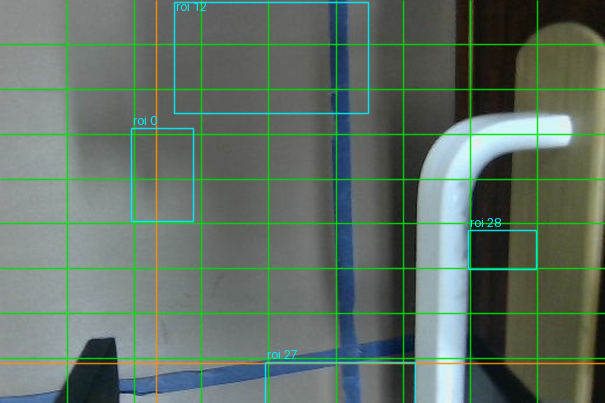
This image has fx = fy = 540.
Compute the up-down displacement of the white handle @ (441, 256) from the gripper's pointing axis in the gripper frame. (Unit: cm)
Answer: 3.0cm up
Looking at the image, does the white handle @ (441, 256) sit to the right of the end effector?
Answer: Yes
